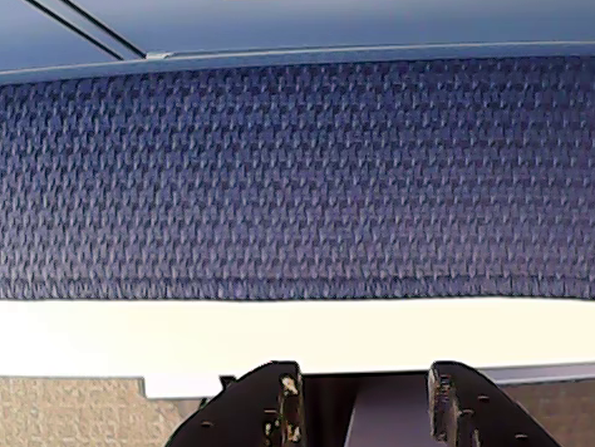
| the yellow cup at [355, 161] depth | not visible |
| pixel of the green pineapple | not in view |
